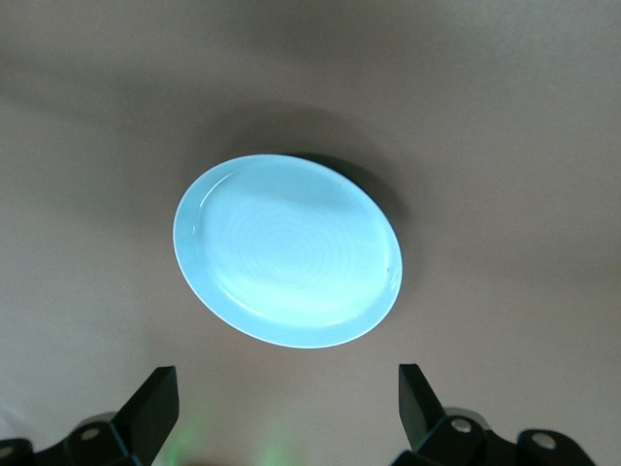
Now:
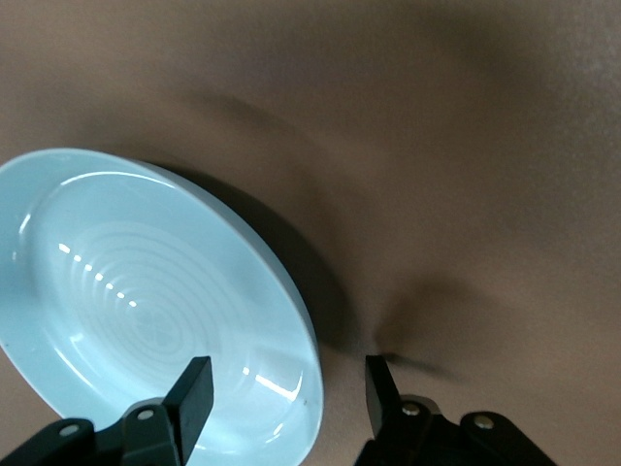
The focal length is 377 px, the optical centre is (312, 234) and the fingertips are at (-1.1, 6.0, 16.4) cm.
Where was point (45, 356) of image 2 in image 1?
[223, 301]
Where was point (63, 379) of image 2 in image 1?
[238, 313]
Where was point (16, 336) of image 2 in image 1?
[203, 289]
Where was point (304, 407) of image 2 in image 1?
[388, 273]
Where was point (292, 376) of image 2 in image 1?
[379, 253]
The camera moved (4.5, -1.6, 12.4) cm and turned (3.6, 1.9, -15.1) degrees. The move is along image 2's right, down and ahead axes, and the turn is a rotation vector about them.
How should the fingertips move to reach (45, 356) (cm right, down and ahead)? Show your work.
Match in image 1: (223, 301)
Lens distortion: small
Corrected for the turn = (223, 301) rotated by (-3.6, -1.9, 15.1) degrees = (191, 298)
Disparity in x = 191 - 45 = 146 px
Pixels from centre = 191 - 312 = -121 px
Depth = (focal length * move right - pixels from centre * move ahead) / disparity = (377 * 4.5 - (-121) * 12.4) / 146 = (1696.5 - (-1500.4)) / 146 = 3196.9 / 146 = 21.9 cm
Right of the camera ~ -15.8 cm
Down from the camera ~ 7.2 cm
From the fingertips = (right, down, depth) - fingertips = (-15.8, 7.2, 21.9) - (-1.1, 6.0, 16.4) = (-14.7, 1.2, 5.5) cm
Would the fingertips close on that exact spot? no
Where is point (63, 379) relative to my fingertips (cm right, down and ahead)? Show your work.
Match in image 1: (238, 313)
Lens distortion: small
Corrected for the turn = (238, 313) rotated by (-3.6, -1.9, 15.1) degrees = (202, 314)
Disparity in x = 202 - 63 = 139 px
Pixels from centre = 202 - 312 = -110 px
Depth = (focal length * move right - pixels from centre * move ahead) / disparity = (377 * 4.5 - (-110) * 12.4) / 139 = (1696.5 - (-1364)) / 139 = 3060.5 / 139 = 22.0 cm
Right of the camera ~ -14.8 cm
Down from the camera ~ 8.6 cm
From the fingertips = (right, down, depth) - fingertips = (-14.8, 8.6, 22.0) - (-1.1, 6.0, 16.4) = (-13.7, 2.6, 5.6) cm
Would the fingertips close on that exact spot? no
